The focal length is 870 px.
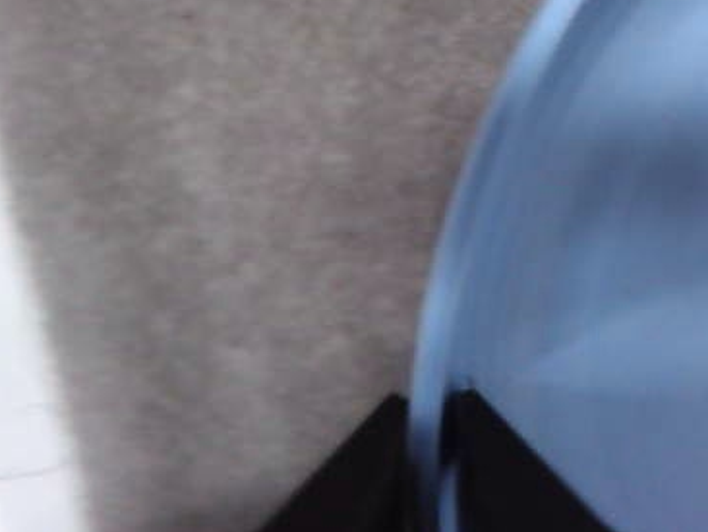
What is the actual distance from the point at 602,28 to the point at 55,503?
5.07 inches

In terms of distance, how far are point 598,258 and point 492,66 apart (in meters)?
0.045

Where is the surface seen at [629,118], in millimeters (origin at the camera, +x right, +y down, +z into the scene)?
(42, -22, 129)

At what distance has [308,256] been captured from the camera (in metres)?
0.163

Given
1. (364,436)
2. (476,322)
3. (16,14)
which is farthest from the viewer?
(16,14)

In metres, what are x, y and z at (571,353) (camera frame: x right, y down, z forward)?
(0.034, 0.014, 0.135)

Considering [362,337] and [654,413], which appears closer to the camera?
[654,413]

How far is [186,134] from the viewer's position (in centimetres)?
15.7

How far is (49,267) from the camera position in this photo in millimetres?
161

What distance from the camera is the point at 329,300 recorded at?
0.541 ft

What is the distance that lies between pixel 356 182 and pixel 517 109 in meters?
0.041

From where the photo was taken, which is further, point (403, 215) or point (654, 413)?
point (403, 215)

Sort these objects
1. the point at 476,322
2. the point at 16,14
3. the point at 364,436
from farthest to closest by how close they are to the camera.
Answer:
1. the point at 16,14
2. the point at 476,322
3. the point at 364,436

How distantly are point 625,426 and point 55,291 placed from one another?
4.00 inches

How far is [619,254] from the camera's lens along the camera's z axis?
134mm

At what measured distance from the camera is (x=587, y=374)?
13.6 centimetres

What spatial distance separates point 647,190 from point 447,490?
5.6cm

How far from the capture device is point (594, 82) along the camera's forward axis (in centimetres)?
12.7

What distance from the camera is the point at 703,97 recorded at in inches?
5.11

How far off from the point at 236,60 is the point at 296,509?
90 millimetres

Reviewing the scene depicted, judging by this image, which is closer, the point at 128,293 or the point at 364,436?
the point at 364,436

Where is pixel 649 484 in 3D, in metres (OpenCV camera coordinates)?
(0.048, 0.036, 0.141)

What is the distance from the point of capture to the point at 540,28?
0.132 metres
